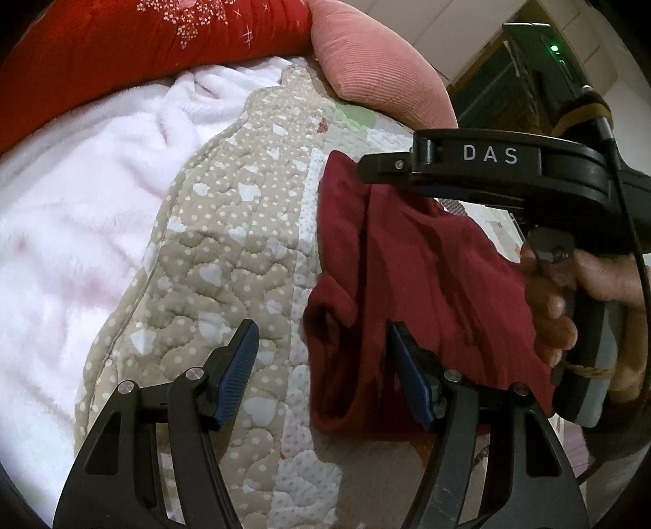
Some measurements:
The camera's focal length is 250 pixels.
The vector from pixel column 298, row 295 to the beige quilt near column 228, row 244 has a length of 5.0 cm.
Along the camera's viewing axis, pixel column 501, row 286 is 22.7 cm out.
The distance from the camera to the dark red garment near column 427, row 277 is 17.2 cm.
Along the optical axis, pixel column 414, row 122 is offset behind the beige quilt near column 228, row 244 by 28.2 cm.
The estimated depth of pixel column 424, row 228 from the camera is 19.7 cm.
